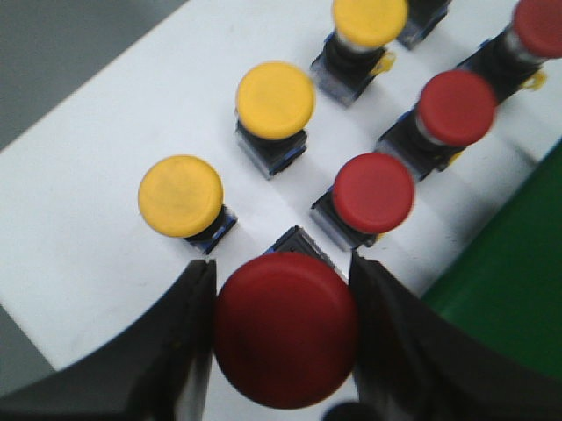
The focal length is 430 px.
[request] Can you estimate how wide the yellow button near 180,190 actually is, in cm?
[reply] Roughly 3.8 centimetres
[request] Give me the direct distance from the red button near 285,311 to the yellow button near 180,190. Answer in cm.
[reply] Roughly 10.3 centimetres
